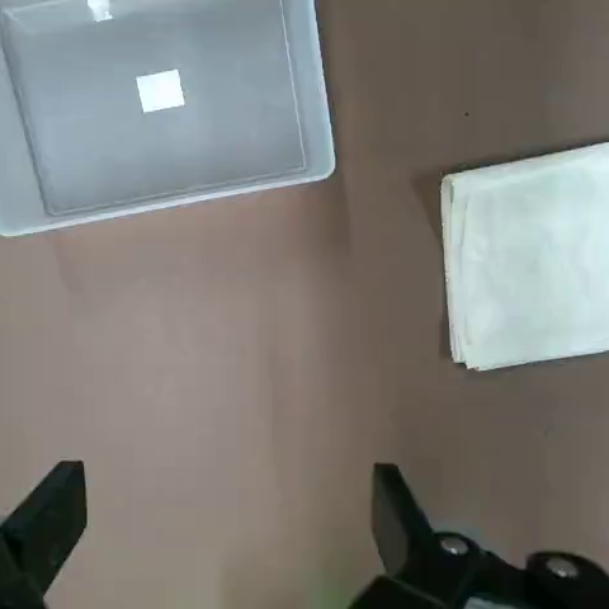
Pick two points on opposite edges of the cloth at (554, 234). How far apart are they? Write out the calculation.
True size ~ 23.6 cm
Edge pixels: (543, 157), (573, 355)
Apparent size = sqrt((573 - 543)**2 + (355 - 157)**2) = 200 px
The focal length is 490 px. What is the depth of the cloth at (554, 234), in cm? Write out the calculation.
Distance = focal length * true size / apparent size = 490 * 23.6 / 200 = 57.8 cm
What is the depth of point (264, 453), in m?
0.616
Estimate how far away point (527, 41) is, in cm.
51.6
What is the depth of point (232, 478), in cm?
62.3
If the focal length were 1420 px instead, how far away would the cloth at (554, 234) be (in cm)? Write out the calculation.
Distance = focal length * true size / apparent size = 1420 * 23.6 / 200 = 167.6 cm
